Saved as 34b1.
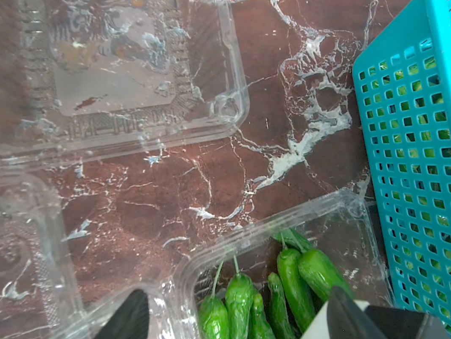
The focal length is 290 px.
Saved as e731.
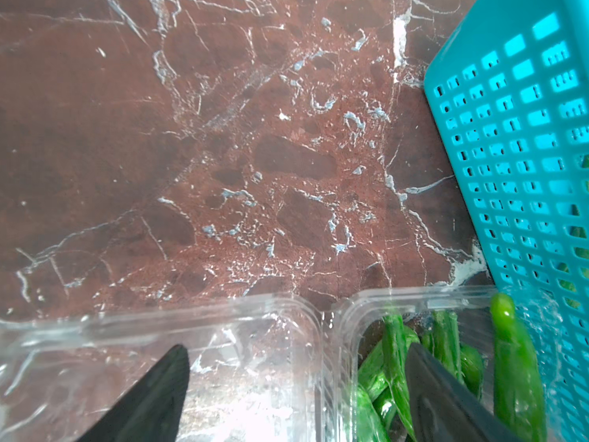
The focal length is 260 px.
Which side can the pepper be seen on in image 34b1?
right

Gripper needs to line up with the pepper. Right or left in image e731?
right

